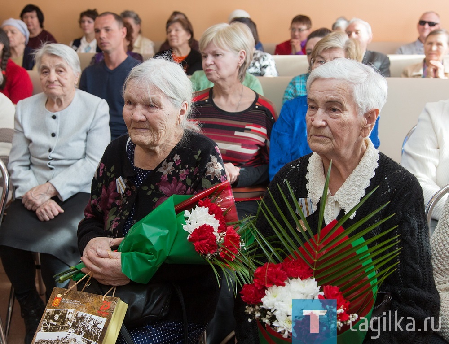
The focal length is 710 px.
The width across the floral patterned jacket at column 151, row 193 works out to 52 cm.
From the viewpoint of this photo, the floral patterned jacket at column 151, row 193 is 185 cm away.
